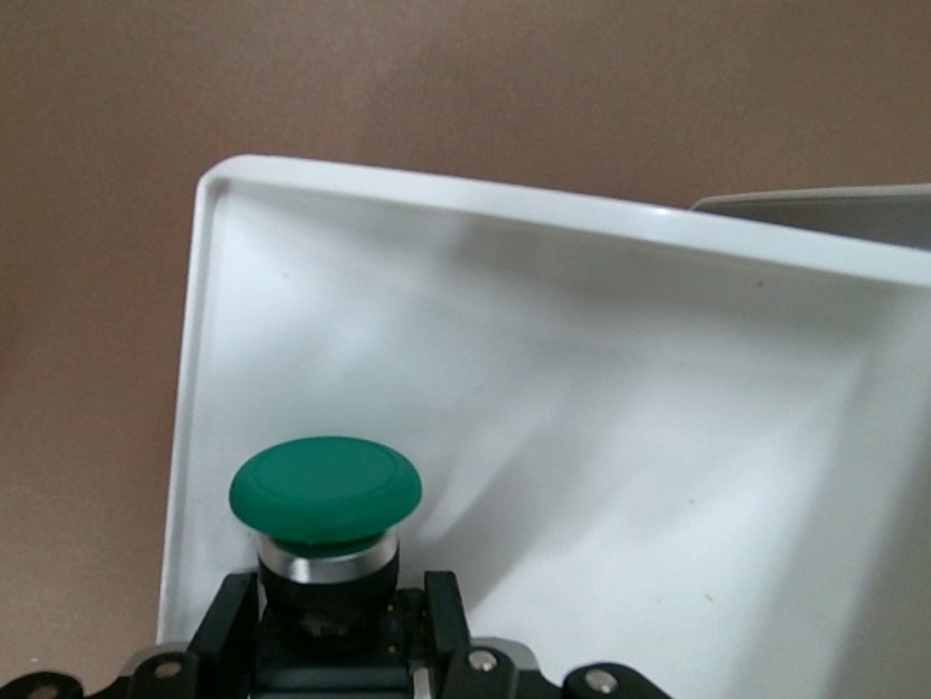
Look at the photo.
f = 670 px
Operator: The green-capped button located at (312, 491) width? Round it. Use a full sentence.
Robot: The width of the green-capped button located at (312, 491) is 4 centimetres.
